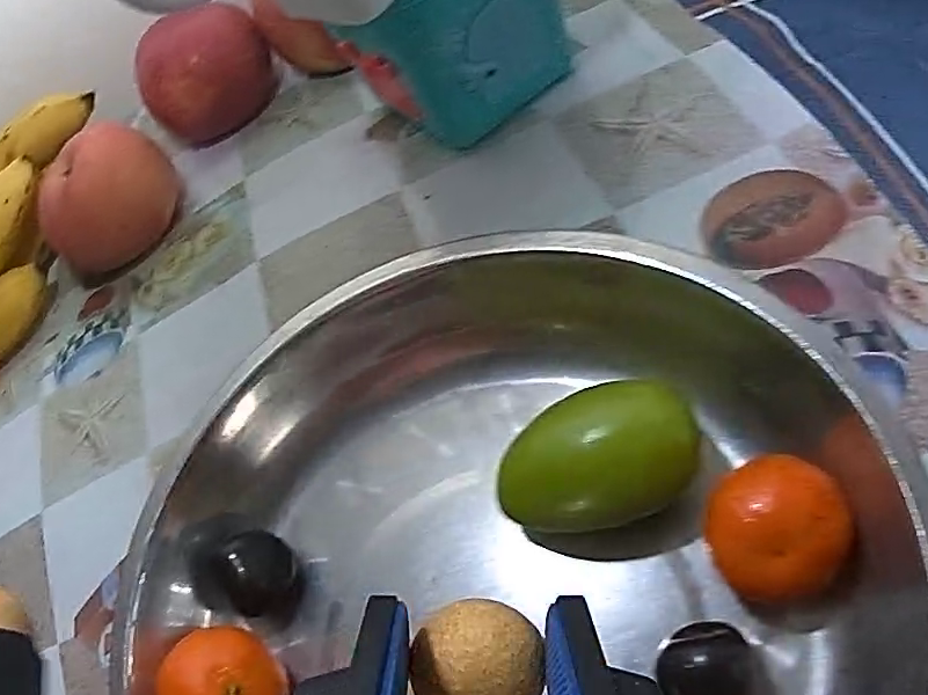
**need distance the orange seen at (224,687) to the green fruit seen at (609,456)
Answer in cm.**
roughly 12.2 centimeters

**Before I do anything, I need to know how wide the green fruit seen at (609,456) is. Answer in cm.**
roughly 3.6 centimeters

**Checking: how far is the green fruit seen at (609,456) from my camera right now? Answer in cm.**
roughly 17.2 centimeters

**real length of the green fruit seen at (609,456)? Answer in cm.**
roughly 5.5 centimeters

